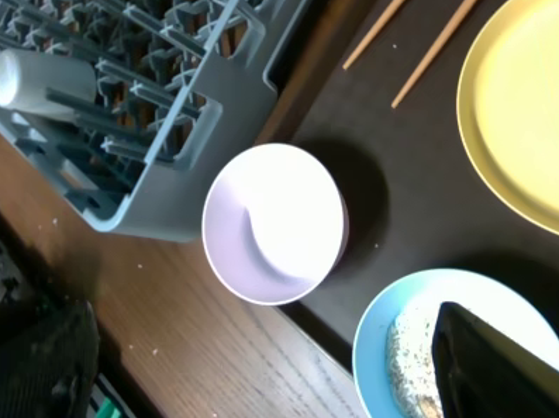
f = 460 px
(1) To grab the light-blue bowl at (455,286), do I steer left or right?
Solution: right
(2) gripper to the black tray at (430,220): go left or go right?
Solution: right
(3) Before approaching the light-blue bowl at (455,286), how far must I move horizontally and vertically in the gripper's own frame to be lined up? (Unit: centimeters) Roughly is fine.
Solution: right by 12 centimeters / down by 11 centimeters
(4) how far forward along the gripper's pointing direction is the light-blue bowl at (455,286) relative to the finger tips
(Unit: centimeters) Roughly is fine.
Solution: 16 centimeters
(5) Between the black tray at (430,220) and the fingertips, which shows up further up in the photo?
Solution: the black tray at (430,220)
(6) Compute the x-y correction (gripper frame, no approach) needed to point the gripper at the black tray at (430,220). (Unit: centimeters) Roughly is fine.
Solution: right by 12 centimeters / down by 10 centimeters
